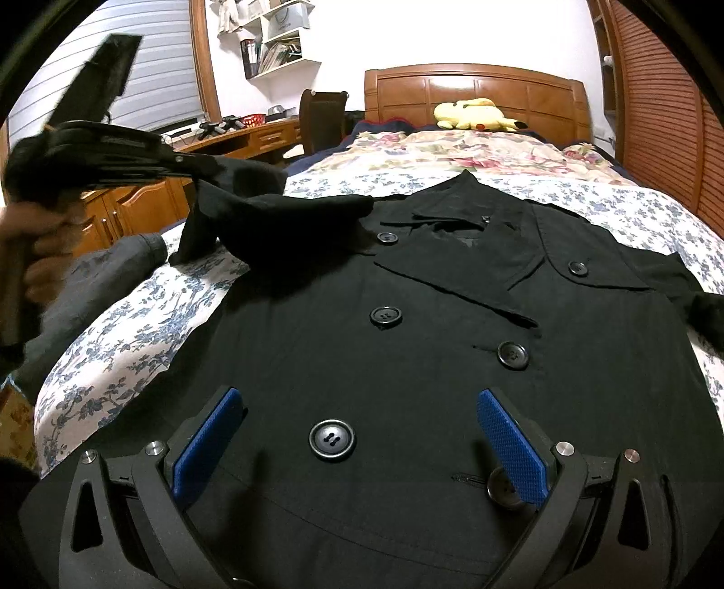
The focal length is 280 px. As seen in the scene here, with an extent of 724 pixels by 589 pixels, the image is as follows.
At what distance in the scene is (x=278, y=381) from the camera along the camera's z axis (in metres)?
0.164

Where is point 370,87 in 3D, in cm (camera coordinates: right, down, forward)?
(7.8, -144.8, 140.1)

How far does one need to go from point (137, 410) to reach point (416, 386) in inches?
6.94

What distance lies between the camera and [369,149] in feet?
3.709

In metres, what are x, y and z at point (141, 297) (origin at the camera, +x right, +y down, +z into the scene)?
(-0.264, -0.024, 0.281)

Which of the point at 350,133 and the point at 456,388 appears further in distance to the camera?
the point at 350,133

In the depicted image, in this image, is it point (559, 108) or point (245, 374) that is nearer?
point (245, 374)

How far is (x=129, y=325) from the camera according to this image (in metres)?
0.234

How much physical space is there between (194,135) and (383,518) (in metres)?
1.765

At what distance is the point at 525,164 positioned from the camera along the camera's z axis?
759 mm

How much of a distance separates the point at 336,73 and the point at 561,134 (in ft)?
4.863

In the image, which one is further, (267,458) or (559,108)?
(559,108)

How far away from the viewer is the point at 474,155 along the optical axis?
900 mm

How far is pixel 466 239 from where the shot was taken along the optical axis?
274 millimetres

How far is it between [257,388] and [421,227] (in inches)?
8.99

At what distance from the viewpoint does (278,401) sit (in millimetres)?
152

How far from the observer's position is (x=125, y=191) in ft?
2.354
